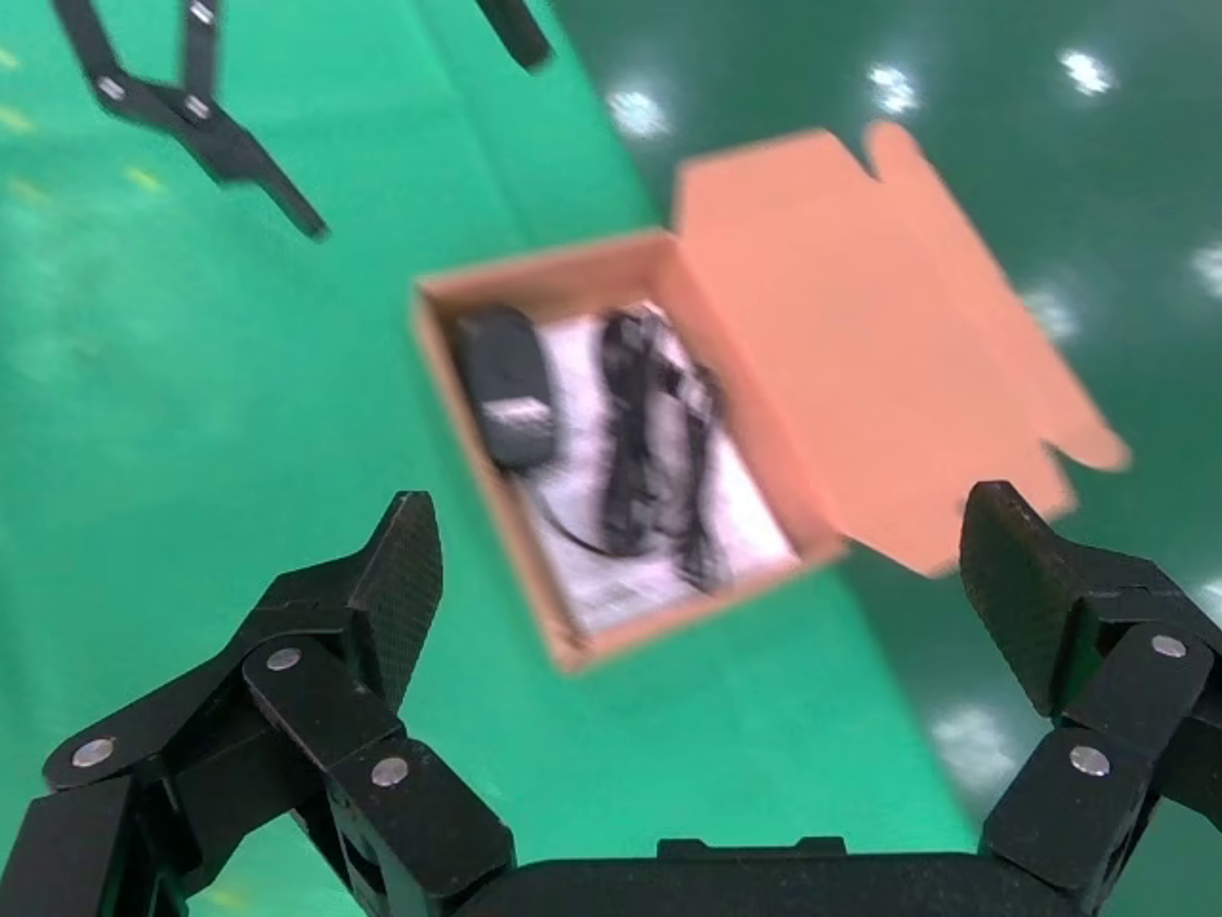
Taking its longest dimension, the mouse itself measures about 102 millimeters.
From where the picture was taken, the box is about 563 millimeters away.
The mouse itself is approximately 49 millimeters in width.
